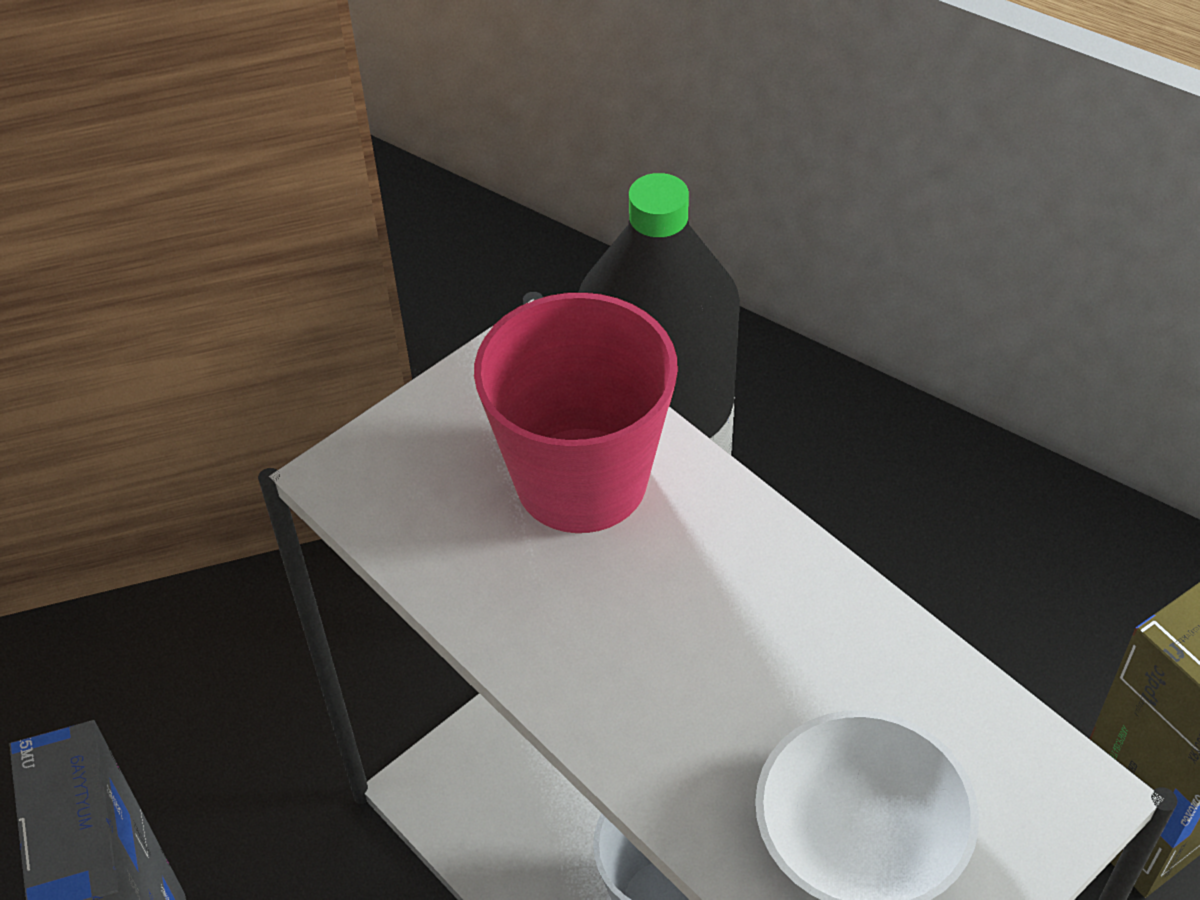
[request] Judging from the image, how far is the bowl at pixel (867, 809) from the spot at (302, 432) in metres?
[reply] 0.498
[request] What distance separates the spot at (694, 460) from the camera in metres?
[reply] 0.745
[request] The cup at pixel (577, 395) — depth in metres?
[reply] 0.739
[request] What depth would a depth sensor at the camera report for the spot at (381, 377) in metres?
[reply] 1.000
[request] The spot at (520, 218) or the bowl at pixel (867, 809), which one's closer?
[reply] bowl at pixel (867, 809)
